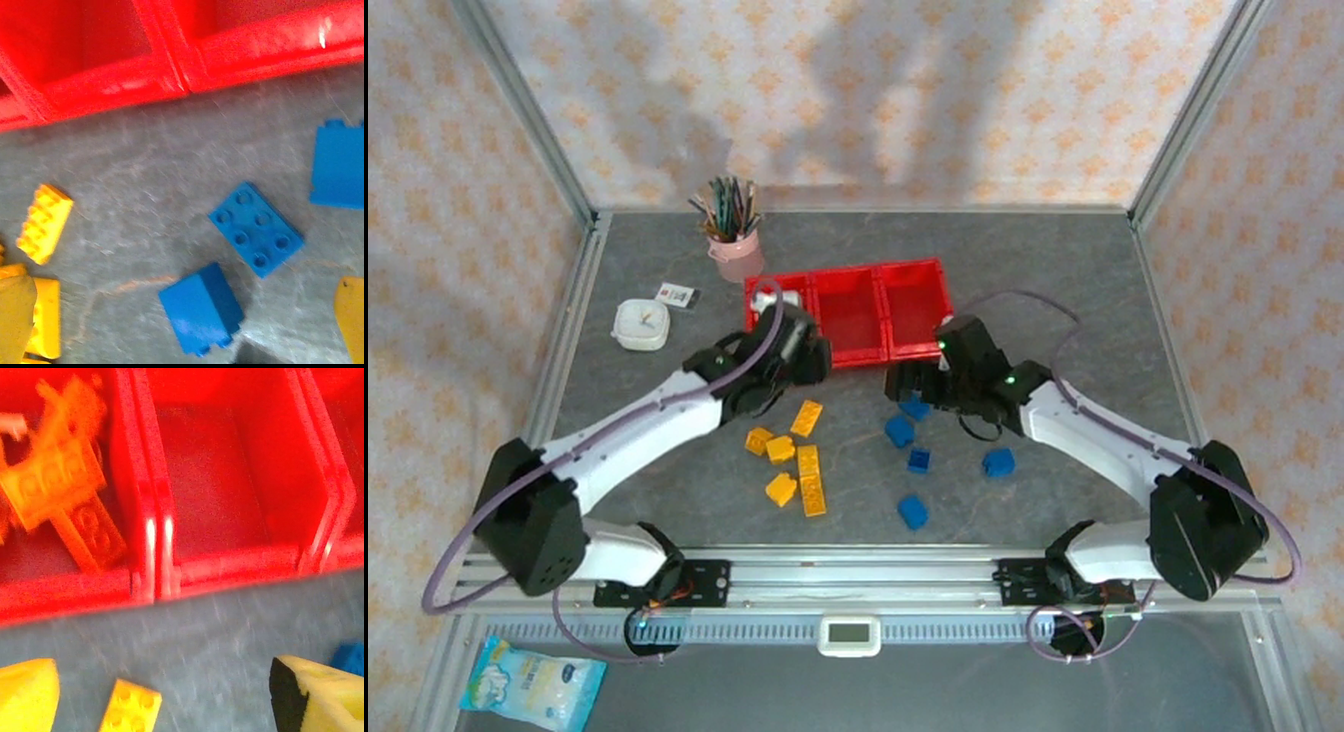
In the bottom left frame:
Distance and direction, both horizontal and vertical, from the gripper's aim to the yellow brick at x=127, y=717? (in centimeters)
left 2.0; down 11.9
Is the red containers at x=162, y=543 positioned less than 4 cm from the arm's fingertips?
No.
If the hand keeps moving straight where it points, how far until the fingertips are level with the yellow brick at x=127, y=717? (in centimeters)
7.6
